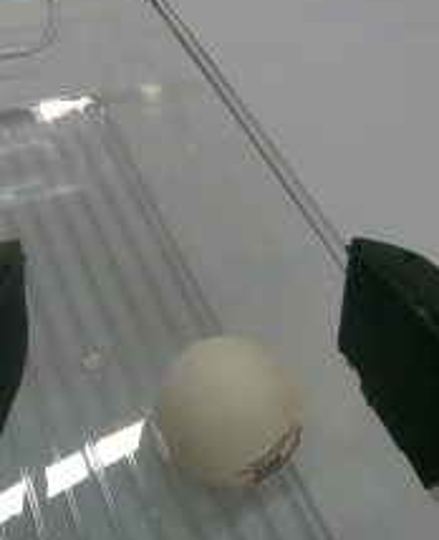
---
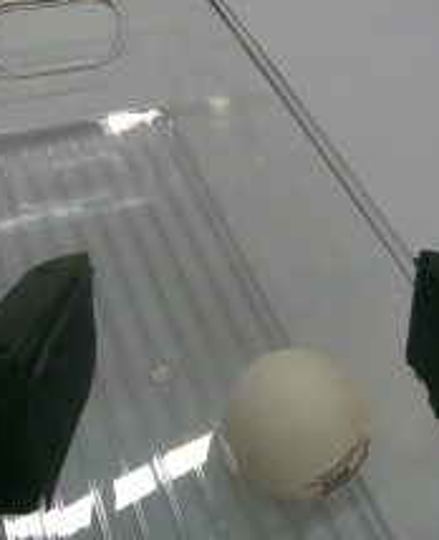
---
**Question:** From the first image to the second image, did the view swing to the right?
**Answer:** No

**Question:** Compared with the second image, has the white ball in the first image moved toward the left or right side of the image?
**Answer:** Left

